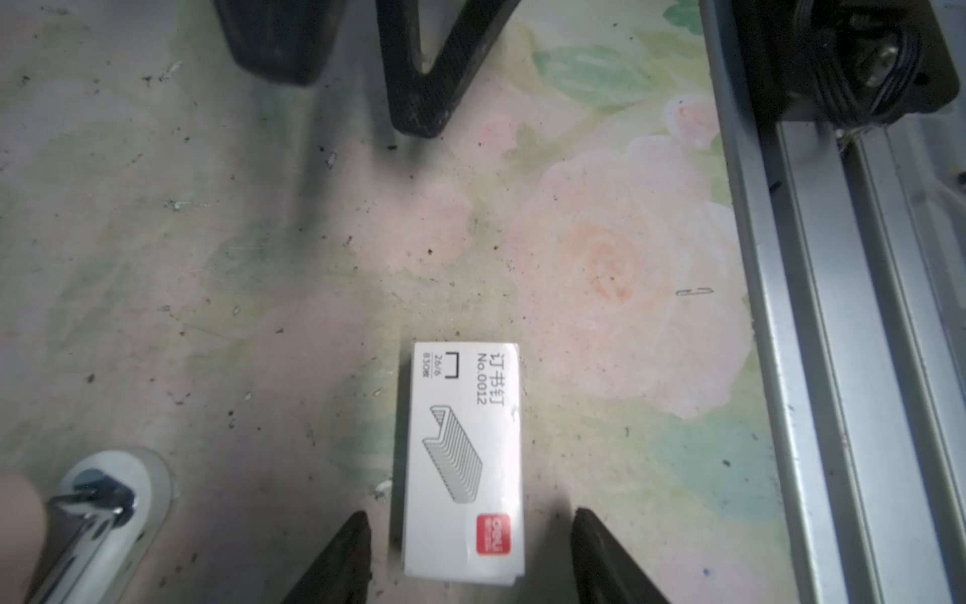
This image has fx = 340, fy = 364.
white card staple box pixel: [465, 449]
